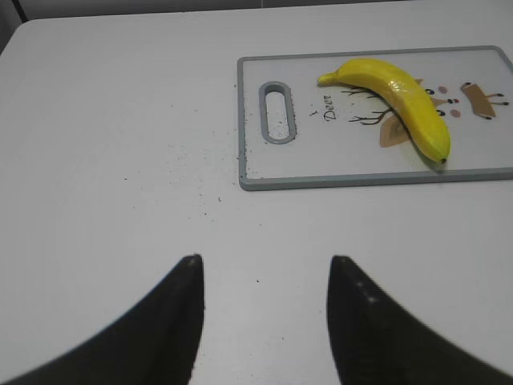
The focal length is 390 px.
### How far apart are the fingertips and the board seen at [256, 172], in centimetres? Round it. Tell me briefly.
30 cm from the fingertips.

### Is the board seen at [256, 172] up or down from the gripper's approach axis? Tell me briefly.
You'd move down.

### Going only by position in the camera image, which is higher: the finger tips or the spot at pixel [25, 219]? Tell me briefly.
The spot at pixel [25, 219] is higher in the camera image.

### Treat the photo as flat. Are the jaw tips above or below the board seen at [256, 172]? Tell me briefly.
In the photo, the jaw tips are below the board seen at [256, 172].

